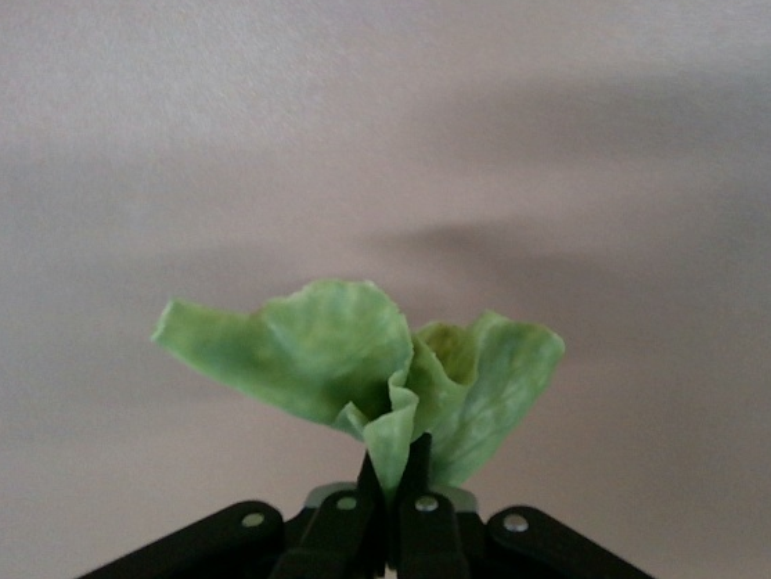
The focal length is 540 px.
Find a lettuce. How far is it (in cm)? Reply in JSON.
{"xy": [328, 353], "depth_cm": 14.7}
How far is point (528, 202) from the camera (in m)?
0.234
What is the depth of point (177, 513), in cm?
28.9
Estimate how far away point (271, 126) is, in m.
0.224
